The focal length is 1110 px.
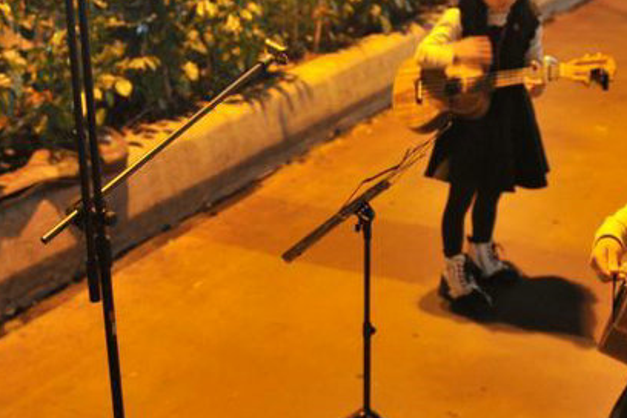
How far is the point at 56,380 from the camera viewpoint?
4.19 meters

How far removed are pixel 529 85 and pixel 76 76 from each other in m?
2.06

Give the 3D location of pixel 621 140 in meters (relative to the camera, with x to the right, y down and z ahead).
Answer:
(1.90, -0.42, 6.75)

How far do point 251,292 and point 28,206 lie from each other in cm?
100

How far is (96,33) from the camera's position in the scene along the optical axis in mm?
5366

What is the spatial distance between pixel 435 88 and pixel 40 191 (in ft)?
5.84

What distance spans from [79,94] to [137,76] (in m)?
3.28

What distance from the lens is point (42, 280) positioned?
190 inches

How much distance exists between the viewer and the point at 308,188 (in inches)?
240

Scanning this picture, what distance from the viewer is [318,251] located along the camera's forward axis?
526 cm

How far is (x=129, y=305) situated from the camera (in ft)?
15.6

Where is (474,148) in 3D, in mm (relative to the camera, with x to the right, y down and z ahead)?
(634, -240, 4362)

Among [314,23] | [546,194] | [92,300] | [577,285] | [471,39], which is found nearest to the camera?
[92,300]

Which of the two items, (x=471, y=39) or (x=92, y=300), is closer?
(x=92, y=300)

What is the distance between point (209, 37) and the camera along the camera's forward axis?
6045 millimetres

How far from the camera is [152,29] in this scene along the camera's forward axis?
5.82 m

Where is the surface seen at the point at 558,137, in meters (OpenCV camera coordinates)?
(1.52, -0.44, 6.80)

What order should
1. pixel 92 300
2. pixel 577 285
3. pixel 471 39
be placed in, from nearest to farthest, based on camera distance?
pixel 92 300 < pixel 471 39 < pixel 577 285

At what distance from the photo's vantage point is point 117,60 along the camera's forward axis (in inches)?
221

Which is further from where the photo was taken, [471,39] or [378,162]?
[378,162]

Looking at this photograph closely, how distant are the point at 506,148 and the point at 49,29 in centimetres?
222

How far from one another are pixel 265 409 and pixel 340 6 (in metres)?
4.16
